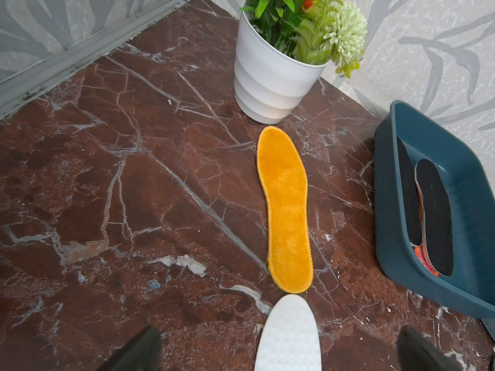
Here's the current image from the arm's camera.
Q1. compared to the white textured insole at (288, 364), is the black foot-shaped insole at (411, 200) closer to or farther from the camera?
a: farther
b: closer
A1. a

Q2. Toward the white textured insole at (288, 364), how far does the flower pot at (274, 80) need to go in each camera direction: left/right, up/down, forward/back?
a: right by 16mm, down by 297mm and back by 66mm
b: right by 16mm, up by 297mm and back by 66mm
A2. a

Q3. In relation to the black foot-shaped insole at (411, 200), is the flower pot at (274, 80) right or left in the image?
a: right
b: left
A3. b

